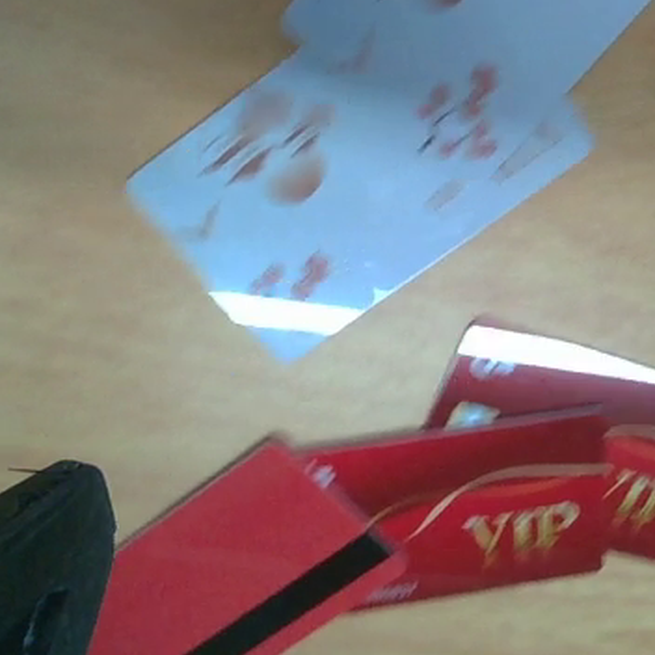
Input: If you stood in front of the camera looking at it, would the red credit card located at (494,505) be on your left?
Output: Yes
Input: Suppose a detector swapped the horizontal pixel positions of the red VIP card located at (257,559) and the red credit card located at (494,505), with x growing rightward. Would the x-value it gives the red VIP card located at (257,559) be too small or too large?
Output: Too large
